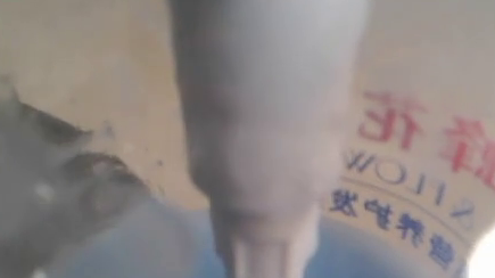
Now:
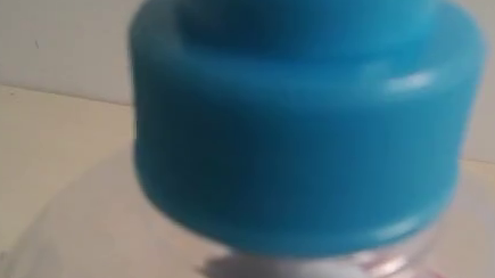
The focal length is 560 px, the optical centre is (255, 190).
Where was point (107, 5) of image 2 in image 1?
out of view
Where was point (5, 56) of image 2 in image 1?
out of view
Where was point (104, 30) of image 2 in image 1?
out of view
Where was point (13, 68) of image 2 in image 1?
out of view
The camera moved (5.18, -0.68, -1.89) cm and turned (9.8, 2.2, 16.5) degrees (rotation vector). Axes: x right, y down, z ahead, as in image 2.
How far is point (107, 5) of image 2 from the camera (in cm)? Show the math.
In image 1: out of view, so can't triangulate
Estimated depth ~ 43.3 cm
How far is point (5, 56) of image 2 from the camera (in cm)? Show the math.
In image 1: out of view, so can't triangulate
Estimated depth ~ 49.2 cm
